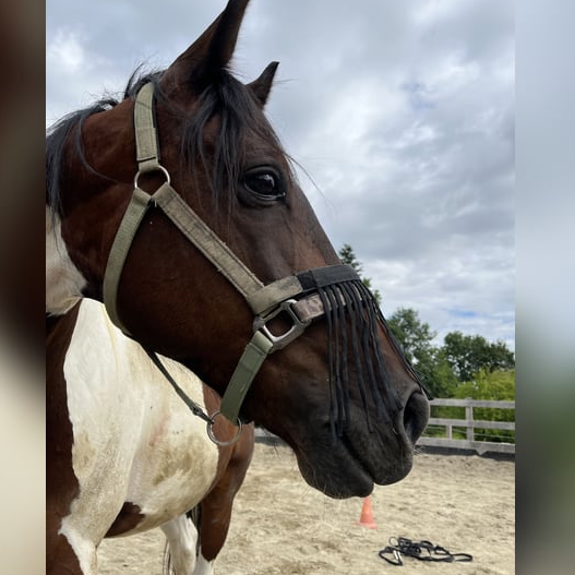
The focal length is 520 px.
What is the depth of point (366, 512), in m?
5.65
